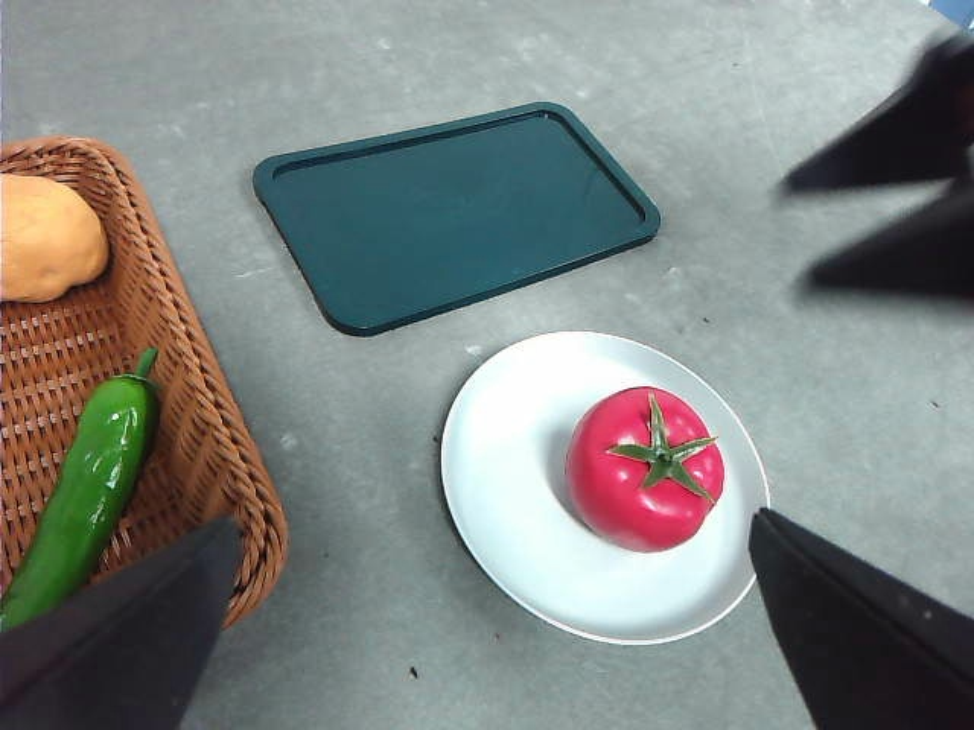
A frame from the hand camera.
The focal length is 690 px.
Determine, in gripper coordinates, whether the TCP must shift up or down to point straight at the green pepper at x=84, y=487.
You'd move down.
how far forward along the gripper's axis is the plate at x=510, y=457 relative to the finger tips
0.242 m along the approach axis.
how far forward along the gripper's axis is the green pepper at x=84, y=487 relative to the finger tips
0.161 m along the approach axis.
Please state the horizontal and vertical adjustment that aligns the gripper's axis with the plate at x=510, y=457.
It's 0.006 m to the right and 0.114 m down in the gripper's frame.
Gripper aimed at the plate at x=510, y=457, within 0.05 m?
No
